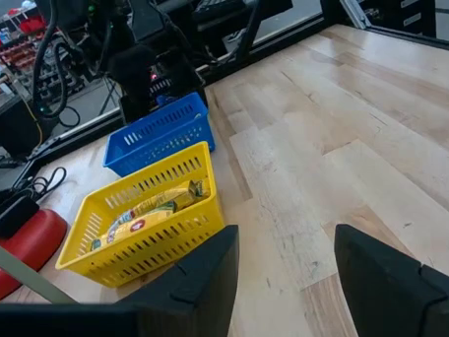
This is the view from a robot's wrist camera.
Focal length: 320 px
Question: With the least rotation, the arm should get the yellow basket at column 140, row 252 off the edge of the image. Should the camera yaw right or left?
Options: left | right
Answer: right

Question: Which side edge of the image, right or left, would the blue basket at column 155, row 141 reach if pushed sideways along the longest route out?
Options: left | right
Answer: right

Question: Taking max over x of the image's centre point and the yellow basket at column 140, row 252, which would be picked, the centre or the object?
Options: the centre | the object
Answer: the centre

